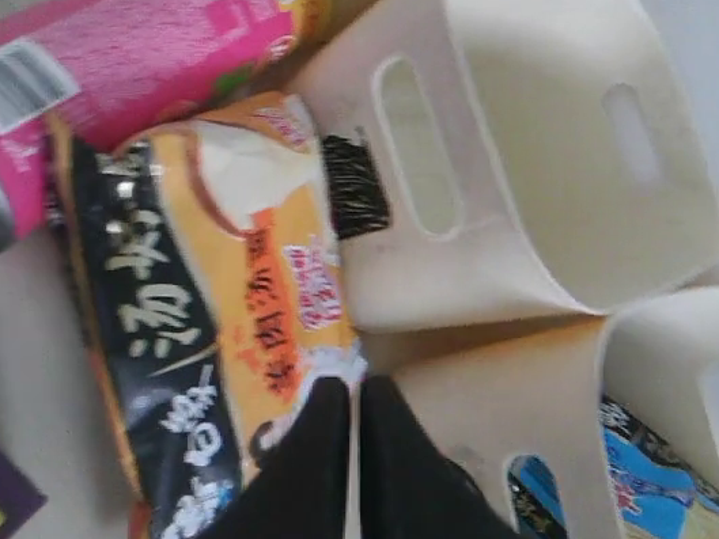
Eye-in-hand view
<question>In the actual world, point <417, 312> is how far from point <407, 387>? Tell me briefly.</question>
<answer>Around 46 mm, point to point.</answer>
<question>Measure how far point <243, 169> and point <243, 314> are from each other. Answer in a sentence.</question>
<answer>I get 57 mm.</answer>
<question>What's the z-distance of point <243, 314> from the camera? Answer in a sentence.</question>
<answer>I'd say 265 mm.</answer>
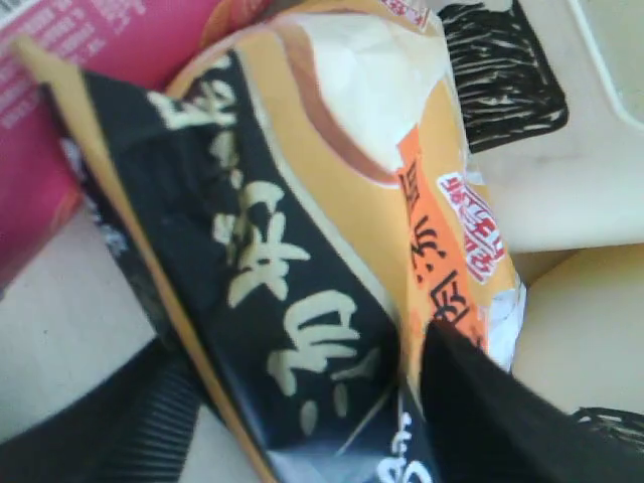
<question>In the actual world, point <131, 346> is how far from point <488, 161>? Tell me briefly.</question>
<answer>Around 144 mm, point to point.</answer>
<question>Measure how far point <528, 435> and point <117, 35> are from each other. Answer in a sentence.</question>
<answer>I get 101 mm.</answer>
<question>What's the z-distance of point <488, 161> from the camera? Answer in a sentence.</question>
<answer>I'd say 195 mm.</answer>
